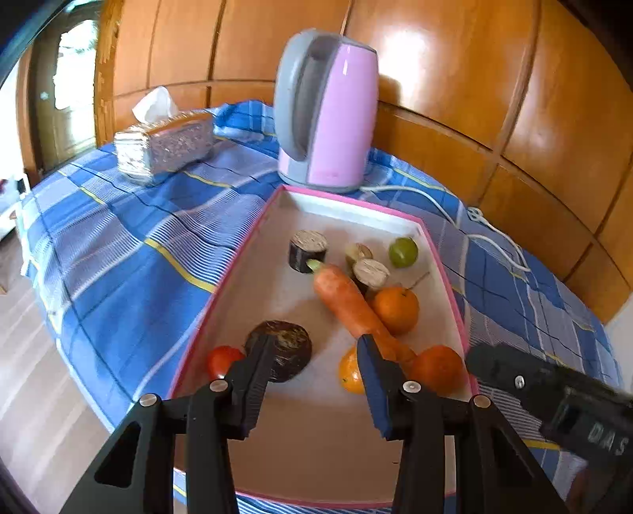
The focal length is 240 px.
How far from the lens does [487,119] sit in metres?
0.322

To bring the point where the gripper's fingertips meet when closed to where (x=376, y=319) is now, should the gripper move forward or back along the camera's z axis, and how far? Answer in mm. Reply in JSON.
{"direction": "forward", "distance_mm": 40}

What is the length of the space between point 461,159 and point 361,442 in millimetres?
530

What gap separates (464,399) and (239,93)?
749mm

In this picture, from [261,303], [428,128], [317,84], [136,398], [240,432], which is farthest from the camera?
[428,128]

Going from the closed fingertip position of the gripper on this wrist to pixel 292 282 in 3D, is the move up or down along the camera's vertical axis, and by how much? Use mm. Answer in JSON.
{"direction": "up", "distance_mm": 28}

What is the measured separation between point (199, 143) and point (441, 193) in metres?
0.486

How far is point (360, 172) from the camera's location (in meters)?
0.354

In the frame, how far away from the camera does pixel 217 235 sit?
242mm

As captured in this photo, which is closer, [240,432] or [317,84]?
[240,432]

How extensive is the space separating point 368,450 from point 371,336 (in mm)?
79

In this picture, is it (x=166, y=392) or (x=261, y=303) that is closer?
(x=166, y=392)

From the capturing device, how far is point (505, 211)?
0.412 m

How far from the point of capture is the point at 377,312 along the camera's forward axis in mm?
178

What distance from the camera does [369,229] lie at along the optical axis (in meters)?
0.292

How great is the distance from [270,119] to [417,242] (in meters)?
0.478

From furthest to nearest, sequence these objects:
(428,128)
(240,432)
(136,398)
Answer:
(428,128), (136,398), (240,432)

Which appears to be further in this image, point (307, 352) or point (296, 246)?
point (296, 246)

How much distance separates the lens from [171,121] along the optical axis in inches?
11.40

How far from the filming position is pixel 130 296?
163 mm

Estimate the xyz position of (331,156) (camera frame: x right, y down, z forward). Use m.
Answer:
(0.024, -0.164, 0.308)

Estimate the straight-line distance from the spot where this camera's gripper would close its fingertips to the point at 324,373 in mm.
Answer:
41

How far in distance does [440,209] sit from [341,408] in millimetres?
414

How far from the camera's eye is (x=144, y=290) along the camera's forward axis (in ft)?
0.557

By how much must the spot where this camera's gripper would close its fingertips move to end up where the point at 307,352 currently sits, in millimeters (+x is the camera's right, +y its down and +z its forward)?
(-4, 13, 16)

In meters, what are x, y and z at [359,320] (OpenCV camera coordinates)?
(0.032, 0.032, 0.167)

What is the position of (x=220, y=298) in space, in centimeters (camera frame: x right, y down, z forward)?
(-6.4, 1.6, 15.8)
